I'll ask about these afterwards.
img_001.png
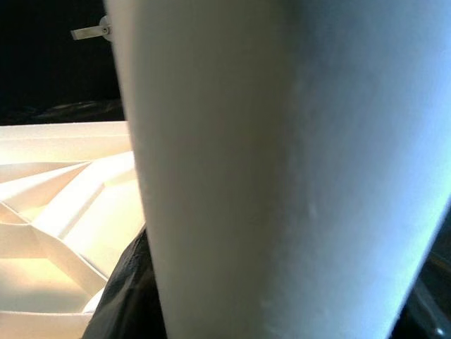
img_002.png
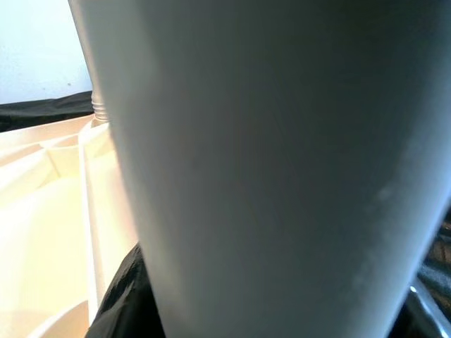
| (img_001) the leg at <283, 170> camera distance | 0.050 metres |
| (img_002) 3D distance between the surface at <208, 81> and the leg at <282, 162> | 0.017 metres |
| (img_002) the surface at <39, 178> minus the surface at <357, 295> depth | 0.205 metres |
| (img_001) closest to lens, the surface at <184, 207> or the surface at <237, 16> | the surface at <237, 16> |
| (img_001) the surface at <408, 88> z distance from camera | 0.044 metres |
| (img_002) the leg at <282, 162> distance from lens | 0.045 metres |
